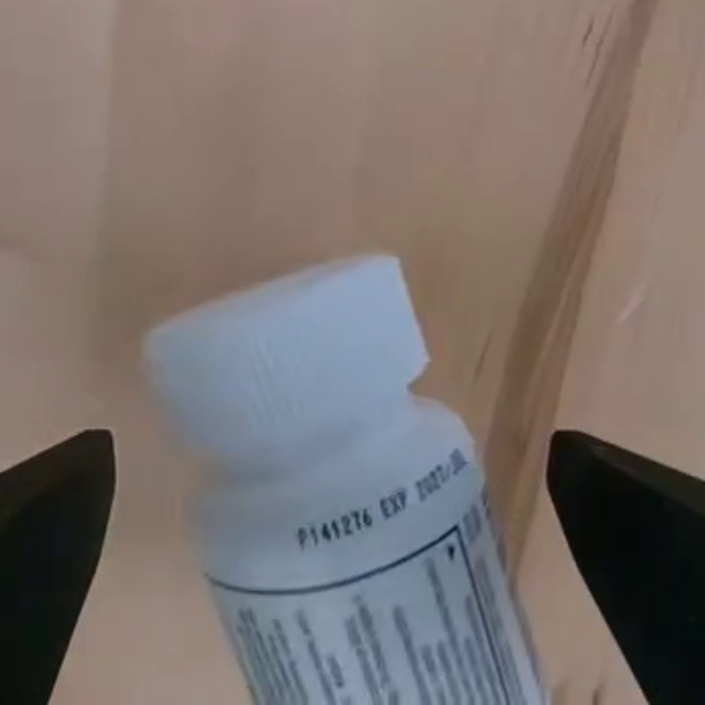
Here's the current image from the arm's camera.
Question: How much should the claw move across and up or down to aim at the small white bottle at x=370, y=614? (Unit: cm)
Answer: Right by 0.3 cm and down by 1.2 cm

Question: displacement to the ribbed white cap, fingertip origin, gripper axes
A) left by 0.8 cm, up by 2.2 cm and back by 1.0 cm B) left by 0.8 cm, down by 2.2 cm and back by 1.0 cm
Answer: A) left by 0.8 cm, up by 2.2 cm and back by 1.0 cm

Question: Could you estimate how far the small white bottle is from the camera?
A) 1.9 cm B) 19.9 cm C) 9.1 cm D) 4.2 cm
Answer: C) 9.1 cm

